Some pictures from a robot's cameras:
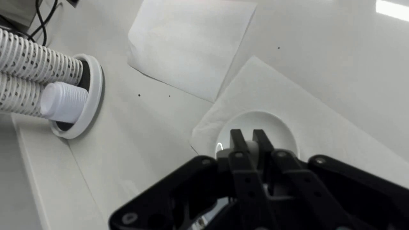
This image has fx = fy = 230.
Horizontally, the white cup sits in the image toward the left.
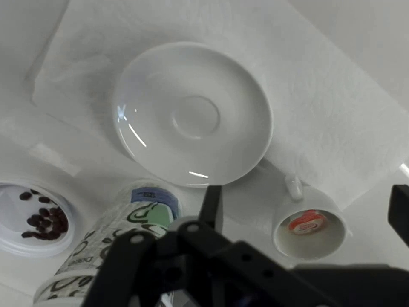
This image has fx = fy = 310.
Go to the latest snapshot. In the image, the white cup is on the right.
